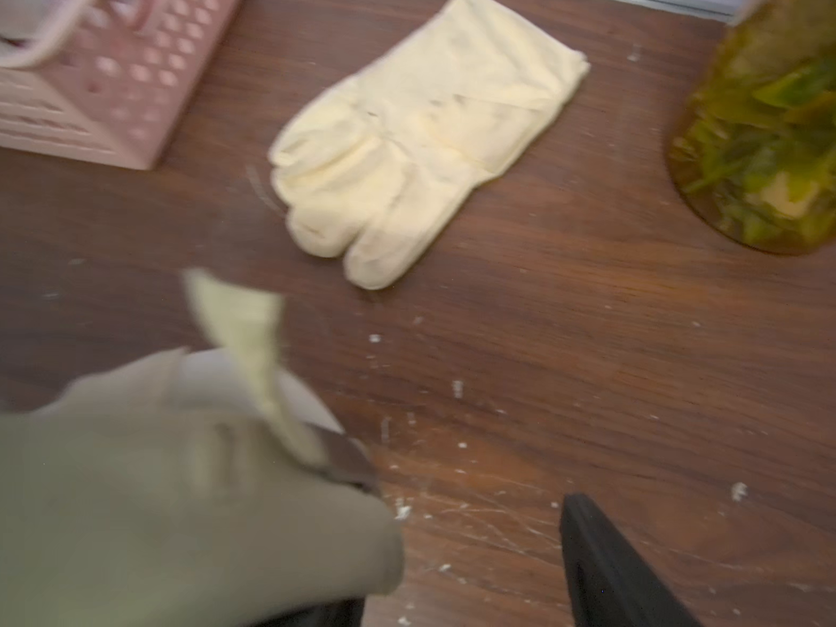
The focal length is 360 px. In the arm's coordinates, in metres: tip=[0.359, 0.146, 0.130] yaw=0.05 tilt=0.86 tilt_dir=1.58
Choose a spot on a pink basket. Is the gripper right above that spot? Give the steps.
Pink basket: at (87, 96)
Spot straight below the gripper: (444, 489)
Offset right in the image ≈ -0.209 m
Offset up in the image ≈ 0.193 m
Image right, in the arm's axes = (cos(yaw), sin(yaw)) = (cos(0.05), sin(0.05)) = (0.999, 0.050)
Image up, in the arm's axes = (-sin(yaw), cos(yaw)) = (-0.050, 0.999)
Move = offset right × image right + offset up × image up = -0.209 × (0.999, 0.050) + 0.193 × (-0.050, 0.999) = (-0.218, 0.182) m
New position = tip + move = (0.359, 0.146) + (-0.218, 0.182) = (0.141, 0.328) m
Length of the move = √((-0.218)² + 0.182²) = 0.284 m
Lined up (within 0.02 m)? 0.284 ≥ 0.02, so no
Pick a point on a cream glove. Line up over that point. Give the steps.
Cream glove: at (425, 125)
Spot straight below the gripper: (444, 489)
Offset right in the image ≈ -0.017 m
Offset up in the image ≈ 0.234 m
Image right, in the arm's axes = (cos(yaw), sin(yaw)) = (cos(0.05), sin(0.05)) = (0.999, 0.050)
Image up, in the arm's axes = (-sin(yaw), cos(yaw)) = (-0.050, 0.999)
Move = offset right × image right + offset up × image up = -0.017 × (0.999, 0.050) + 0.234 × (-0.050, 0.999) = (-0.029, 0.233) m
New position = tip + move = (0.359, 0.146) + (-0.029, 0.233) = (0.330, 0.379) m
Length of the move = √((-0.029)² + 0.233²) = 0.235 m
Lined up before the move (within 0.02 m)? 0.235 ≥ 0.02, so no
